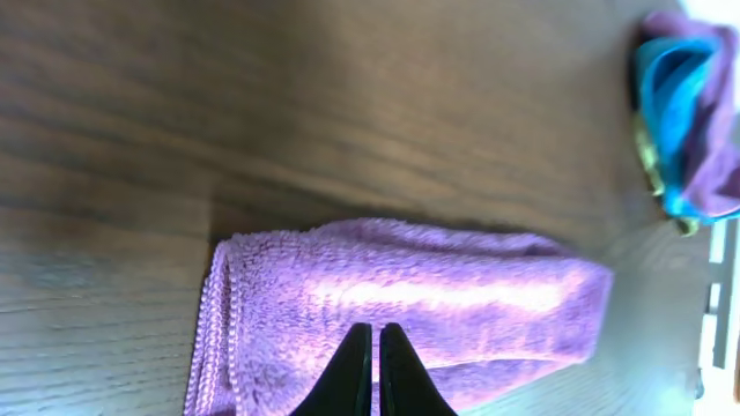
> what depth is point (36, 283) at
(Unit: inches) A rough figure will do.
4 inches
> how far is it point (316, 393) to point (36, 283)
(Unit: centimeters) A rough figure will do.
10 centimeters
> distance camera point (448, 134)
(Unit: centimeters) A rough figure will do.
22 centimeters
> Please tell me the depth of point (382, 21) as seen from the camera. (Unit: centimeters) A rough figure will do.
18 centimeters
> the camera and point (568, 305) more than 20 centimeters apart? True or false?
true
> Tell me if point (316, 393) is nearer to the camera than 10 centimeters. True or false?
true
